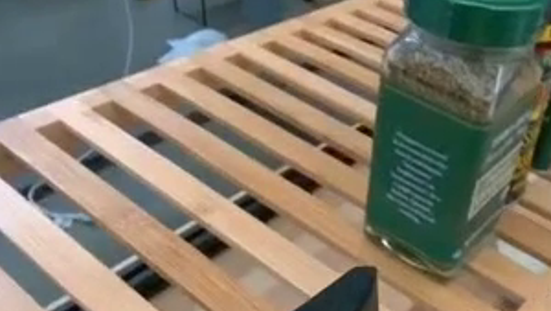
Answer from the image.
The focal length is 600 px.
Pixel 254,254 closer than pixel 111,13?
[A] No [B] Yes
[B]
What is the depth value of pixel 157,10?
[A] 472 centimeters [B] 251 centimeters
[B]
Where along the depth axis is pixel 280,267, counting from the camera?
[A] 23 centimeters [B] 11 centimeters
[A]
